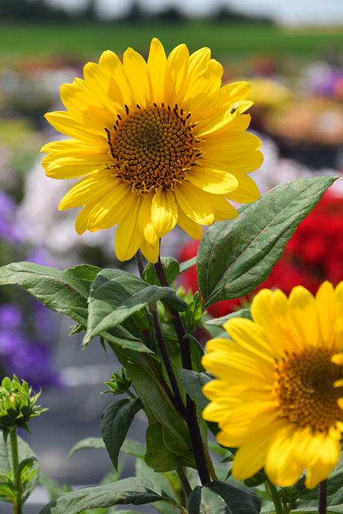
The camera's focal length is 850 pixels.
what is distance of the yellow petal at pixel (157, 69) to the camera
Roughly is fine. 497 millimeters.
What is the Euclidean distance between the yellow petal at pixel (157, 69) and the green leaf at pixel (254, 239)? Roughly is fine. About 117 millimeters apart.
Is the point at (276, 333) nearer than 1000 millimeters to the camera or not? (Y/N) Y
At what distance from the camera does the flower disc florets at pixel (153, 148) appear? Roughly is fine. The camera is 513 millimeters from the flower disc florets at pixel (153, 148).
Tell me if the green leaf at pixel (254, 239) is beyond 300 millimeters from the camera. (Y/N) Y
